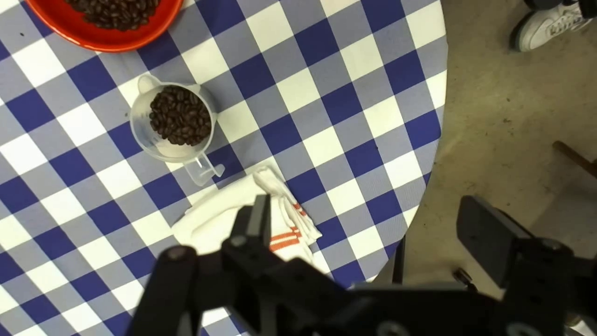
Give the depth of the surface at (364, 134) relative to the camera. [millimetres] Number only.

452

Give the depth of the surface at (64, 208) relative to the camera. [millimetres] Number only.

461

Give the depth of the surface at (578, 150) relative to the camera. [millimetres] Number only.

1313

Give the depth of the surface at (76, 109) relative to the camera. [millimetres] Number only.

419

Give the depth of the surface at (475, 62) relative to the camera. [millimetres] Number only.

1185

Give the depth of the surface at (140, 50) relative to the camera. [millimetres] Number only.

401

